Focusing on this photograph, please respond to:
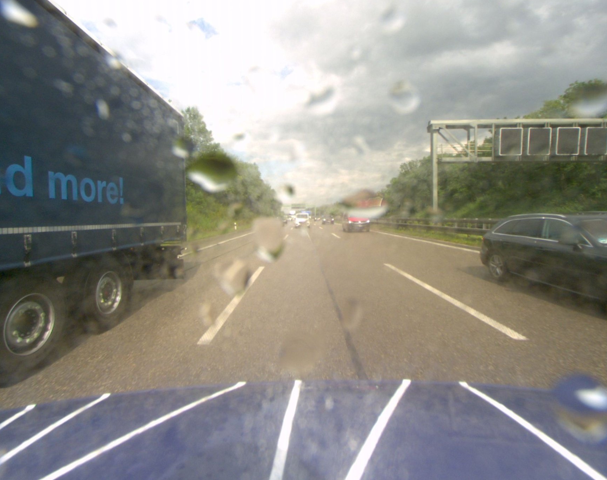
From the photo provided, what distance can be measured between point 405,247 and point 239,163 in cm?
5880

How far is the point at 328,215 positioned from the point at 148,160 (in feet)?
179

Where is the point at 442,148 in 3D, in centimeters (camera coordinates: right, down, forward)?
(979, -652, 2253)

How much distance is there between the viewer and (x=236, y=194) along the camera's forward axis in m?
73.4

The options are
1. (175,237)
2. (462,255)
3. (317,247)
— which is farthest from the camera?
(317,247)

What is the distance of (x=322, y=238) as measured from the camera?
74.7 feet

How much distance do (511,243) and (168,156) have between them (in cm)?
705

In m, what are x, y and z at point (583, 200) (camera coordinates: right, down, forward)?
(34.71, -4.91, 40.21)

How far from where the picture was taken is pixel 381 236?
22.6 m

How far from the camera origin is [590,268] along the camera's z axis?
15.7ft

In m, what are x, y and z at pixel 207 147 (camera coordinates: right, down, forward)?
(-15.79, -15.09, 51.35)

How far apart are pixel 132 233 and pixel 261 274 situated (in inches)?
184

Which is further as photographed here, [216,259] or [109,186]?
[216,259]

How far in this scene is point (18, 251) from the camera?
300 centimetres

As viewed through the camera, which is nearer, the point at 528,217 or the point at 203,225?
the point at 203,225

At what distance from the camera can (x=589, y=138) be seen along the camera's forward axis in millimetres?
21205

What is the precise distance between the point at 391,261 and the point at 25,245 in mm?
9770

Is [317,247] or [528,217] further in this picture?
[528,217]

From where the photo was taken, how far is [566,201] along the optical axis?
42.4m

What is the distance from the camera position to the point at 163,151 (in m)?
6.19

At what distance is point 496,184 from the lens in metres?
67.9

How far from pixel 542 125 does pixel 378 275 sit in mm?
21267

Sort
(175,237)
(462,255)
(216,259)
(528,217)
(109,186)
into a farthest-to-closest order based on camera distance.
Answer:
1. (528,217)
2. (216,259)
3. (462,255)
4. (175,237)
5. (109,186)
